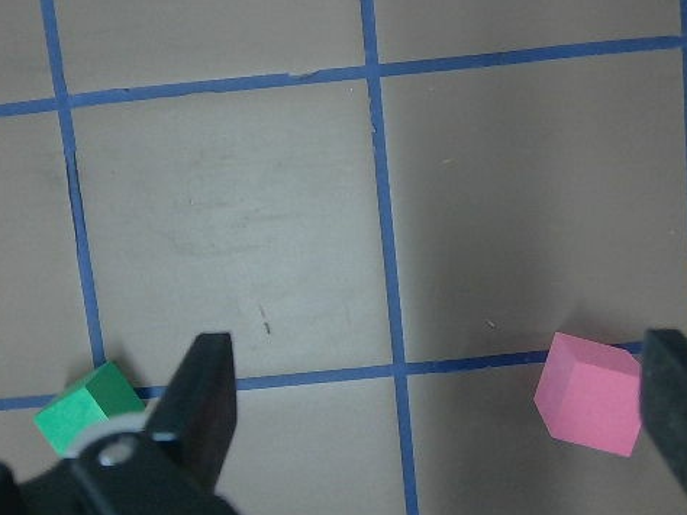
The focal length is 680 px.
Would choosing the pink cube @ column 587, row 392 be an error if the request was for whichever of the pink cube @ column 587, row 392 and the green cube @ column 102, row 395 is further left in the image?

Yes.

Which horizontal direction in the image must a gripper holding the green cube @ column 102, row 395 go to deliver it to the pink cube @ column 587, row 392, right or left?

Right.

